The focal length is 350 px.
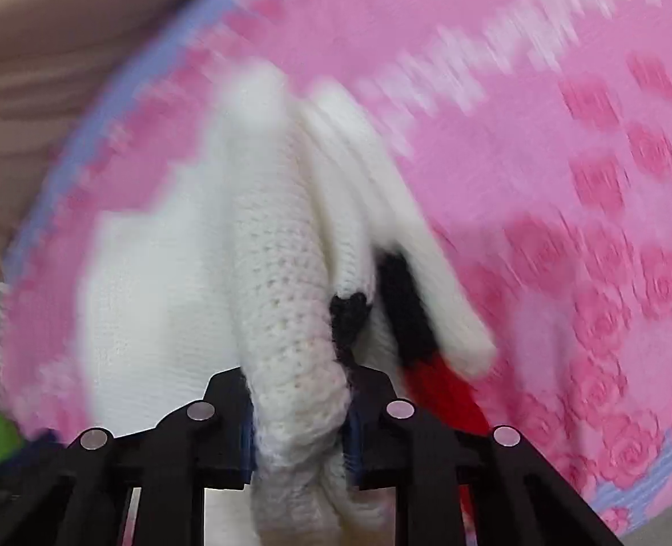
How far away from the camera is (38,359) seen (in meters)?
0.433

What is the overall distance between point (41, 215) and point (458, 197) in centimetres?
82.2

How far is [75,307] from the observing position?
38.2 centimetres

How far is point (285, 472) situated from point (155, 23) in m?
0.752

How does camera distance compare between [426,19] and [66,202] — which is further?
[66,202]

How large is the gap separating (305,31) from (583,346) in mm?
342

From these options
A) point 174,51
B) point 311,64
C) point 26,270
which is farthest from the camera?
point 26,270

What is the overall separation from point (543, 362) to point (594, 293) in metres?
0.044

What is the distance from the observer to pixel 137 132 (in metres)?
0.396

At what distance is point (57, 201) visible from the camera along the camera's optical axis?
20.73 inches

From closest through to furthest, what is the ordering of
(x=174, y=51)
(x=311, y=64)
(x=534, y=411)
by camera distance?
(x=534, y=411)
(x=311, y=64)
(x=174, y=51)

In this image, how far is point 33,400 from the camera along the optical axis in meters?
0.424

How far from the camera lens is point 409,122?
215 millimetres

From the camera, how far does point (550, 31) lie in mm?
175

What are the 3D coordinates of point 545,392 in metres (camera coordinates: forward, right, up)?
(0.148, 0.107, -0.060)

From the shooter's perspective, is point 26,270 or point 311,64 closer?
point 311,64

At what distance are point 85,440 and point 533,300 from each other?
0.191 metres

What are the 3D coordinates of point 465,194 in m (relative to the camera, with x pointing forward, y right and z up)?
(0.190, 0.075, 0.044)

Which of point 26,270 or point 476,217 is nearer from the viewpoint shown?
point 476,217

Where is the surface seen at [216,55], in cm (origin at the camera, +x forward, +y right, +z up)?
(35.2, -14.0, 26.5)

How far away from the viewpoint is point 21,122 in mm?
503

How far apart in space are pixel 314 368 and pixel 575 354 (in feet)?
0.463

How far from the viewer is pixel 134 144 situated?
15.41 inches
